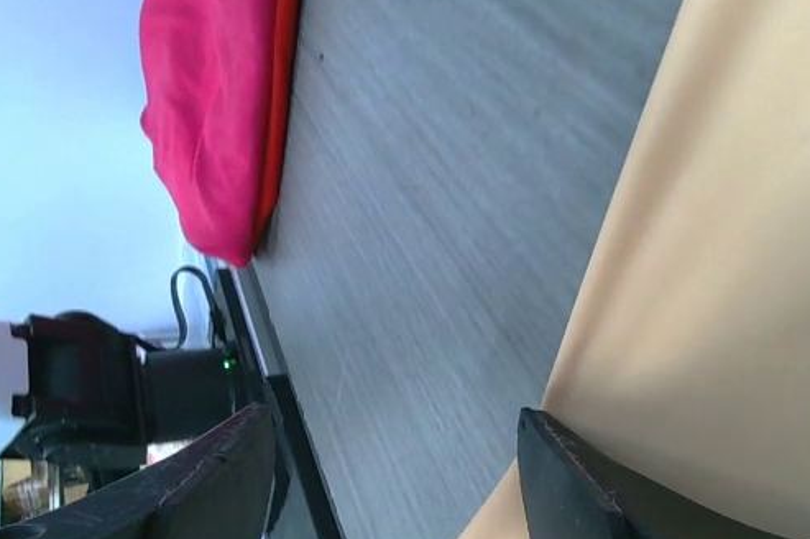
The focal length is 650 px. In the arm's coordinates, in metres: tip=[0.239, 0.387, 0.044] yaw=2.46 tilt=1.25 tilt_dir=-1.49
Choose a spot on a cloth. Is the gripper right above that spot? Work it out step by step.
Cloth: pixel (740, 360)
Spot straight below the gripper: (513, 412)
Offset right in the picture ≈ 0.064 m
Offset up in the picture ≈ 0.021 m
Picture right, in the arm's axes = (cos(yaw), sin(yaw)) = (cos(2.46), sin(2.46)) = (-0.777, 0.630)
Picture up, in the arm's axes = (-sin(yaw), cos(yaw)) = (-0.630, -0.777)
Move = offset right * picture right + offset up * picture up = 0.064 * (-0.777, 0.630) + 0.021 * (-0.630, -0.777) = (-0.063, 0.024) m
Goal = tip + move = (0.239, 0.387) + (-0.063, 0.024) = (0.176, 0.411) m
Length of the move = sqrt((-0.063)^2 + 0.024^2) = 0.067 m
Lined up (within 0.02 m)? 0.067 >= 0.02, so no
